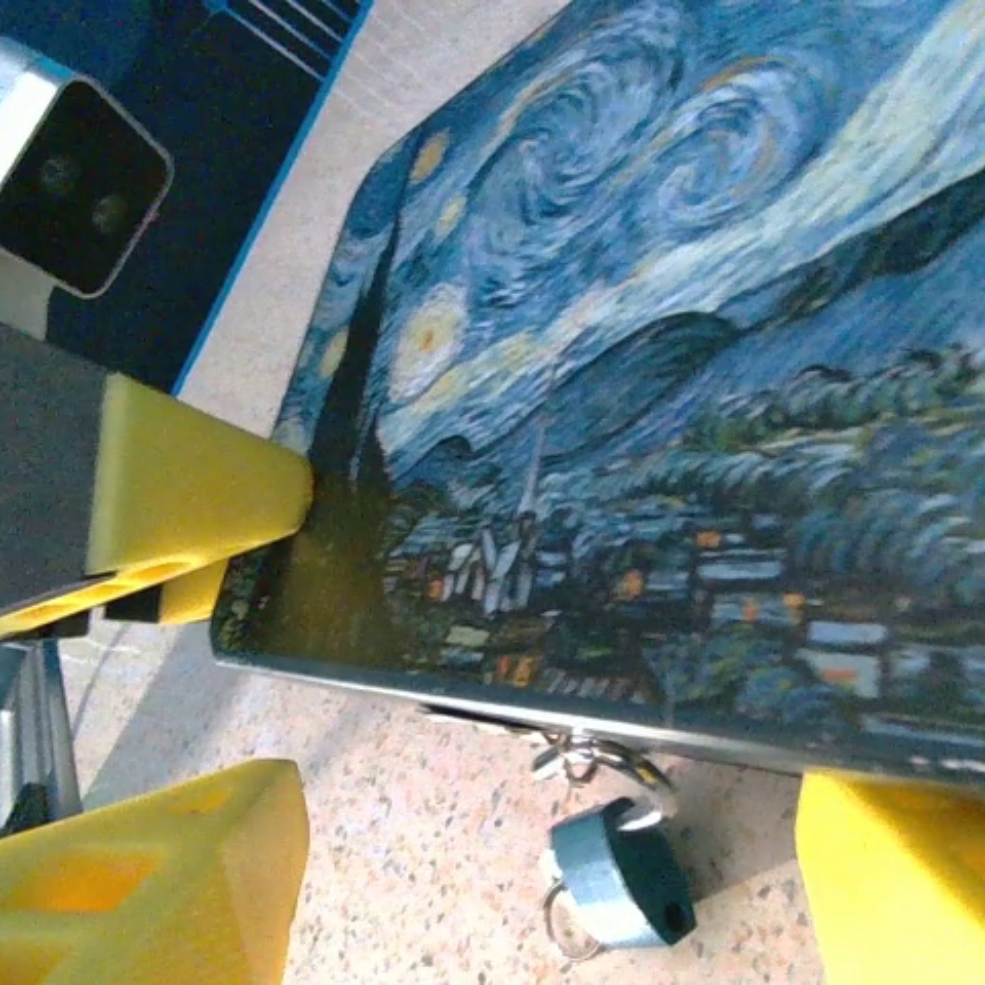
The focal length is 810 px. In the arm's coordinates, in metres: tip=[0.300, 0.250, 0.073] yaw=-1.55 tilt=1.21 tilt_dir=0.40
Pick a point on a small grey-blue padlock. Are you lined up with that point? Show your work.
Small grey-blue padlock: at (622, 873)
Where the gripper would land if lowered straight down: (550, 799)
Offset right in the picture ≈ -0.029 m, ignoring height (the point only appears right of the landing spot because of the viewpoint)
Offset up in the picture ≈ 0.001 m
Picture right, in the arm's axes = (cos(yaw), sin(yaw)) = (cos(-1.55), sin(-1.55)) = (0.021, -1.000)
Picture up, in the arm's axes = (-sin(yaw), cos(yaw)) = (1.000, 0.021)
Move = offset right × picture right + offset up × picture up = -0.029 × (0.021, -1.000) + 0.001 × (1.000, 0.021) = (0.000, 0.029) m
Target = tip + move = (0.300, 0.250) + (0.000, 0.029) = (0.300, 0.279) m
Length of the move = √(0.000² + 0.029²) = 0.029 m
Lined up (within 0.02 m)? 0.029 ≥ 0.02, so no
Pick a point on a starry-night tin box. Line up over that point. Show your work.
Starry-night tin box: at (762, 392)
Where the gripper would land if lowered straight down: (550, 799)
Offset right in the picture ≈ 0.042 m
Offset up in the picture ≈ 0.029 m
Picture right, in the arm's axes = (cos(yaw), sin(yaw)) = (cos(-1.55), sin(-1.55)) = (0.021, -1.000)
Picture up, in the arm's axes = (-sin(yaw), cos(yaw)) = (1.000, 0.021)
Move = offset right × picture right + offset up × picture up = 0.042 × (0.021, -1.000) + 0.029 × (1.000, 0.021) = (0.030, -0.041) m
Target = tip + move = (0.300, 0.250) + (0.030, -0.041) = (0.330, 0.209) m
Length of the move = √(0.030² + (-0.041)²) = 0.051 m
Lined up already (within 0.02 m)? 0.051 ≥ 0.02, so no
